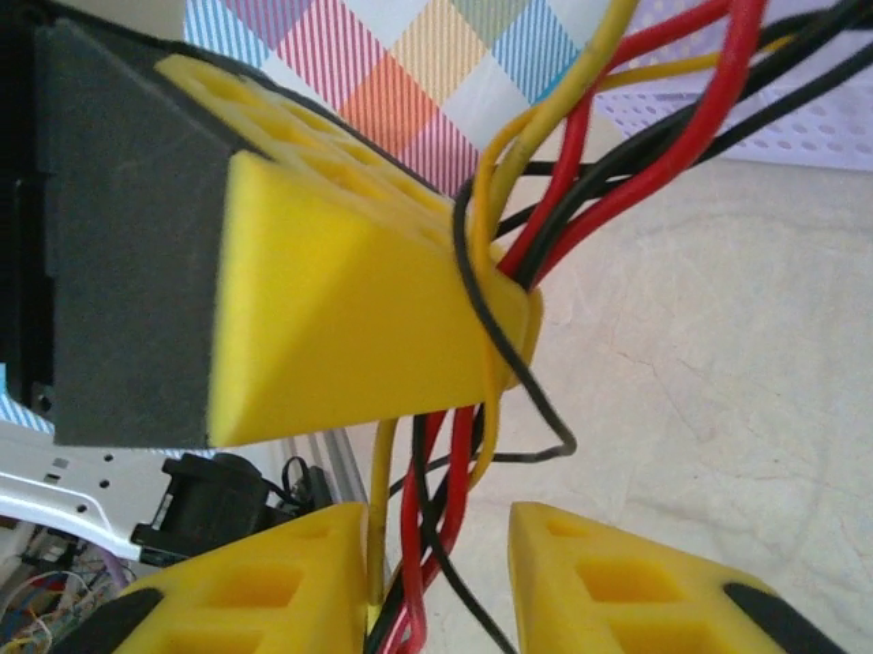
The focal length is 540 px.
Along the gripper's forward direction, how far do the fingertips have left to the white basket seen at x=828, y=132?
24.0 cm
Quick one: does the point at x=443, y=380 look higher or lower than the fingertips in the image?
higher
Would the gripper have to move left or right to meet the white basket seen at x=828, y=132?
right
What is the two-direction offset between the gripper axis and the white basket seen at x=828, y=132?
21.4 cm right, then 4.1 cm up
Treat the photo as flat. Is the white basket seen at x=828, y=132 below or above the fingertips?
above
